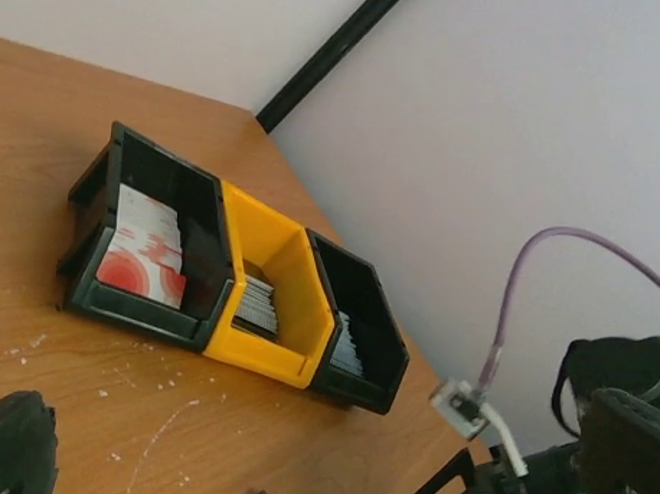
Does shifting the black end bin at 94,213 leftward increase its distance from the gripper? (Y/N)
Y

If the gripper heads right from where it is now, is it moving away from the white-and-red cards at 144,251? (Y/N)
Y

